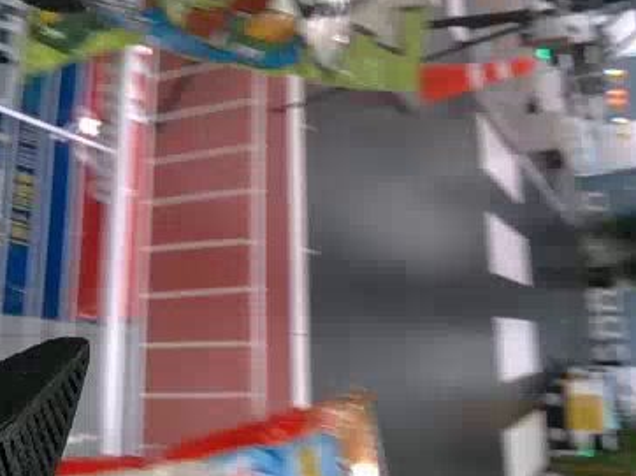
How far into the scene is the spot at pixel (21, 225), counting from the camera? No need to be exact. That's 16 in.
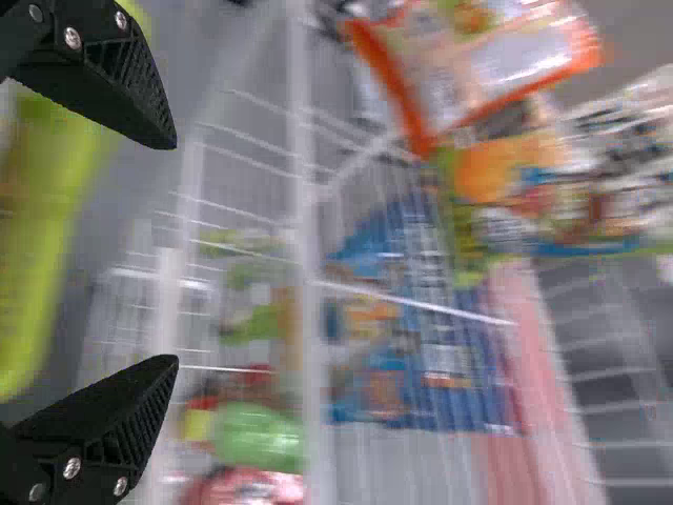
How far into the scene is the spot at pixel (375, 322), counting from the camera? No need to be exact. That's 18 in.
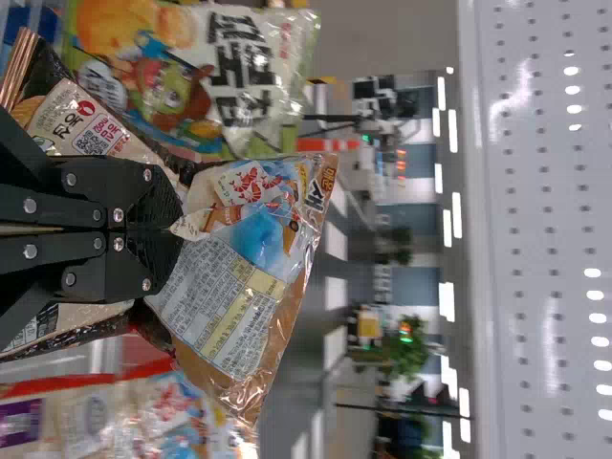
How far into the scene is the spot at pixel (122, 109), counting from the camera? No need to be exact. That's 12 in.
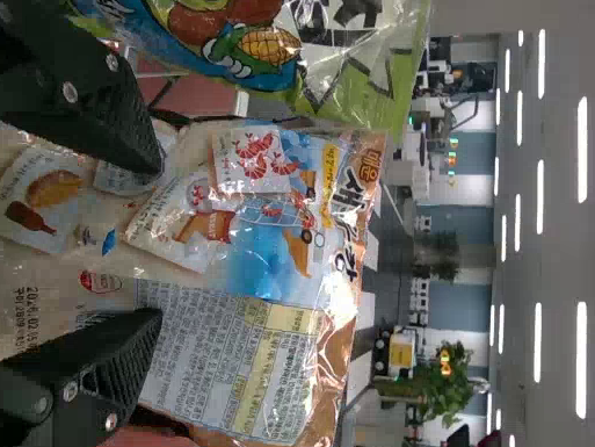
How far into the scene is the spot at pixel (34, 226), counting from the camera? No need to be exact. That's 7 in.
